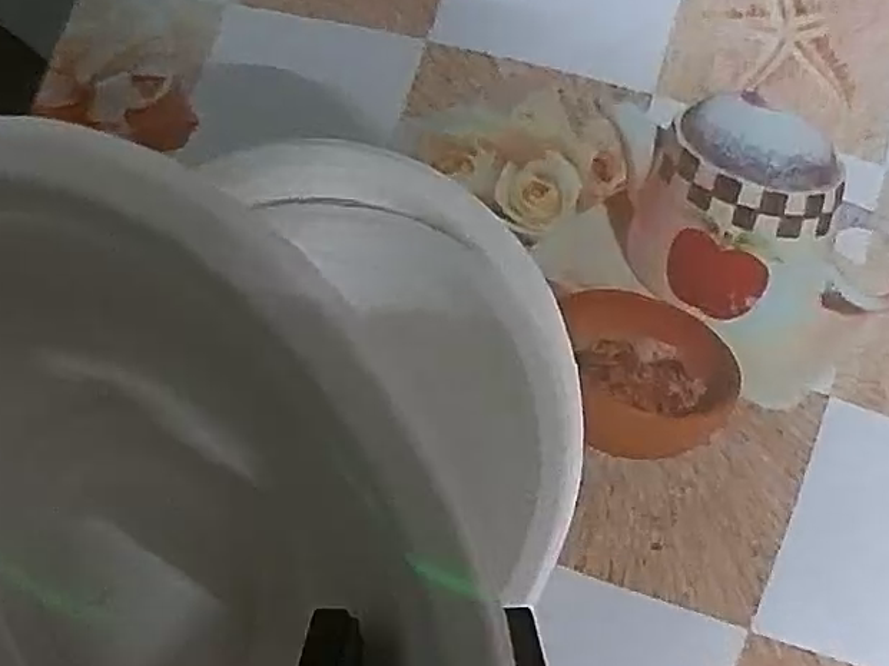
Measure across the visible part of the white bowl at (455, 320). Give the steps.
Physical size ≈ 9.7 cm
Edge pixels: (314, 140), (573, 509)
Size in the image = √((573 - 314)² + (509 - 140)²) = 451 px
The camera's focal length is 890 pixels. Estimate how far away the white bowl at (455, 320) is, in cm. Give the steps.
Depth = focal length · physical size / size in the image = 890 · 9.7 / 451 = 19.1 cm
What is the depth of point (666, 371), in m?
0.21
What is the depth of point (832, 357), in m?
0.20
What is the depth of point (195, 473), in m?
0.13
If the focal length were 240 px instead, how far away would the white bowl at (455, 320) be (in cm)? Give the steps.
Depth = focal length · physical size / size in the image = 240 · 9.7 / 451 = 5.2 cm
